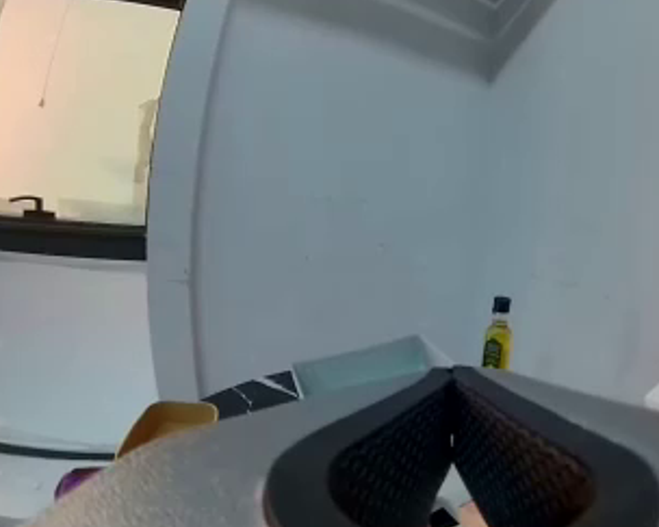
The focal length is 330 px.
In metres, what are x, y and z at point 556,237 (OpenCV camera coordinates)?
(0.657, -0.061, 0.804)

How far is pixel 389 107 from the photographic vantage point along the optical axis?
969 millimetres

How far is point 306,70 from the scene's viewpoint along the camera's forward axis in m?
0.888

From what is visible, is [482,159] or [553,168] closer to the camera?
[553,168]

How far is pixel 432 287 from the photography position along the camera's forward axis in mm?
1152

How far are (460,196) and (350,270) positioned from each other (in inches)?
19.16

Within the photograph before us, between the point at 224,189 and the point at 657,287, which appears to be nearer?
the point at 657,287

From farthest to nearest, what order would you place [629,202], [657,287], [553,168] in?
[553,168], [629,202], [657,287]

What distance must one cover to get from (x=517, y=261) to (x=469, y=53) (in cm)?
81.5

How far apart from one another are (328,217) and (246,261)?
0.265 metres

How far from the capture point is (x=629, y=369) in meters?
0.593

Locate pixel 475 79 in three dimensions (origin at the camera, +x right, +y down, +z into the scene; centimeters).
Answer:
(51.3, -70.1, 102.0)

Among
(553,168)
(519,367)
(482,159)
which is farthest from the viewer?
(482,159)

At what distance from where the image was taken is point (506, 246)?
100.6cm

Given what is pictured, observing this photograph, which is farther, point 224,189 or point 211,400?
point 224,189

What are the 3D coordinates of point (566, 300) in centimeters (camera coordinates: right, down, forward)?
(66.5, 13.3, 77.9)

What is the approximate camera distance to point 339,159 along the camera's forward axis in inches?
38.28

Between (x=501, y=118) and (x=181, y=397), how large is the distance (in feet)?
4.522

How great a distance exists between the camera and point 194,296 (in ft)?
3.095

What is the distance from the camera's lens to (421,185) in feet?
3.468

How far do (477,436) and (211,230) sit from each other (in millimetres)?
929

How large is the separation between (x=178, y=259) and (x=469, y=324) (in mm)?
1030

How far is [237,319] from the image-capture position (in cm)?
99.8
